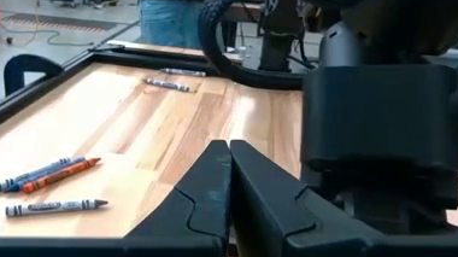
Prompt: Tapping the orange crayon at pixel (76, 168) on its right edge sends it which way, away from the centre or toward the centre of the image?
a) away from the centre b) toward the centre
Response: a

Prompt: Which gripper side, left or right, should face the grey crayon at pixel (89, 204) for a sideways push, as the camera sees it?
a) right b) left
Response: b

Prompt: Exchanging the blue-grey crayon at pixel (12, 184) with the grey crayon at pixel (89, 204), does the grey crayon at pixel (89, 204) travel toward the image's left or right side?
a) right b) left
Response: b

